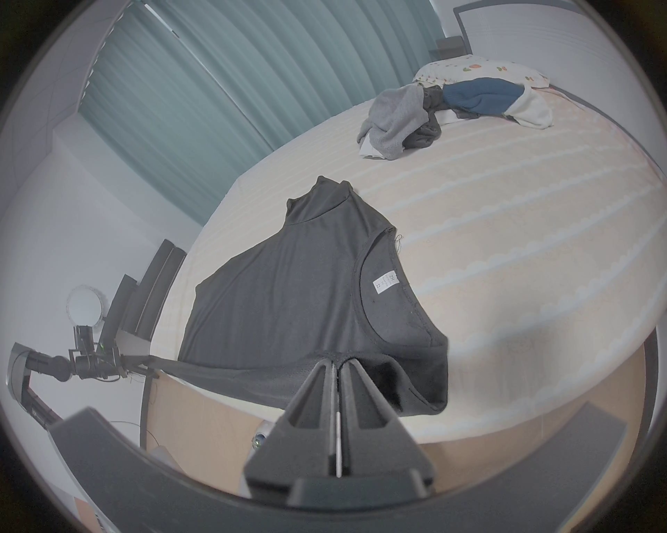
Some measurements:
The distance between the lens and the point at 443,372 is fourteen centimetres.
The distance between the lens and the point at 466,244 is twenty centimetres.
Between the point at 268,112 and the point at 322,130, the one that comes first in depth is the point at 322,130.
